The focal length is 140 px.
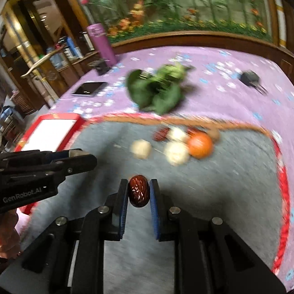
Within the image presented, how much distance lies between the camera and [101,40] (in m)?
0.43

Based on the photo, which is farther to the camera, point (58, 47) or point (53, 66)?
point (58, 47)

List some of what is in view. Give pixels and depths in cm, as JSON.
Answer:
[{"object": "worktop", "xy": [241, 99], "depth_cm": 23.1}, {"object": "dark red date", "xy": [138, 191], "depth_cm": 10.8}]

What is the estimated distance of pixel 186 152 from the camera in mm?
176

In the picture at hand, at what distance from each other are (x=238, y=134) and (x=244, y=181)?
73 millimetres

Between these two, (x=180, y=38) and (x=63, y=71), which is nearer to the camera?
(x=180, y=38)

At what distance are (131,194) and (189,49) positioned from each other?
57.9 centimetres

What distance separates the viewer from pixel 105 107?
32.7cm

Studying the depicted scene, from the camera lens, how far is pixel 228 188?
0.15 metres

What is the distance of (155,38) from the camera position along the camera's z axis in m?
0.95

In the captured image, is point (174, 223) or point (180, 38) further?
point (180, 38)

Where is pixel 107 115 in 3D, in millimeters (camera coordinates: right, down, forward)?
(-82, -67, 277)

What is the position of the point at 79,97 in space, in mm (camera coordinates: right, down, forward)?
(-235, -176, 425)

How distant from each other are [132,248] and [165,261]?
0.04 m

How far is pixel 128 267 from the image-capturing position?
0.12m

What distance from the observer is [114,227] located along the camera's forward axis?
66 mm

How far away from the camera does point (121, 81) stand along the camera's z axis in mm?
397

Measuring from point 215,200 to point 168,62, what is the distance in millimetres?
448
